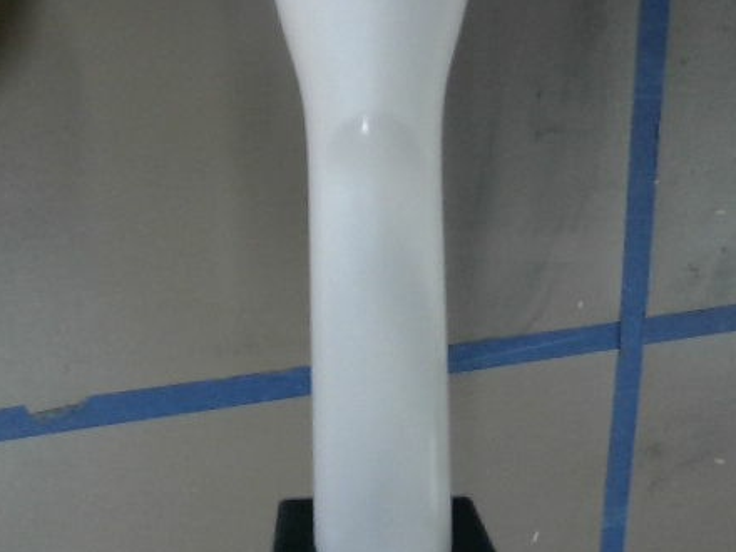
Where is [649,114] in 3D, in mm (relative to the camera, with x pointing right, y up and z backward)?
(84, 49, -239)

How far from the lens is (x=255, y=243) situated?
8.44 inches

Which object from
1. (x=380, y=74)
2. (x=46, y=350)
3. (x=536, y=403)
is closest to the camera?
(x=380, y=74)

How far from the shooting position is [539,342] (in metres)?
0.253

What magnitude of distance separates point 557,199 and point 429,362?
4.94 inches

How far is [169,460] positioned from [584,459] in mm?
141

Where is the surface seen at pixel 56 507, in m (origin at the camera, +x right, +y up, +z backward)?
(-0.091, -0.067, -0.221)

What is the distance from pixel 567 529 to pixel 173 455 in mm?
144

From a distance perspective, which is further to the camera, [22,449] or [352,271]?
[22,449]

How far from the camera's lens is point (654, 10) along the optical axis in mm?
229

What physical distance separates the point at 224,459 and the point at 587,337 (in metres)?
0.122

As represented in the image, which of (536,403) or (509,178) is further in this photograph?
(536,403)

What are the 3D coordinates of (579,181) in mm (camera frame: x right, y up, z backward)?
(64, 29, -239)

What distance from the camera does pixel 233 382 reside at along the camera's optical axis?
225mm

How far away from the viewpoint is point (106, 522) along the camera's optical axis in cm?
22.7

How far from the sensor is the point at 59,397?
8.30 inches

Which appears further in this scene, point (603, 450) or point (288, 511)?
point (603, 450)

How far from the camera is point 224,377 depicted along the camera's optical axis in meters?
0.224

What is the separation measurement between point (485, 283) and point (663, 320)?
0.068m

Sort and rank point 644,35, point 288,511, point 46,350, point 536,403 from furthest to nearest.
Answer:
point 536,403
point 644,35
point 46,350
point 288,511

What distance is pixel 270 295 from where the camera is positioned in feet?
0.723

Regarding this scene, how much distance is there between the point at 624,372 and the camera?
0.267 m

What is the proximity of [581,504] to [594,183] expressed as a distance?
11.5cm
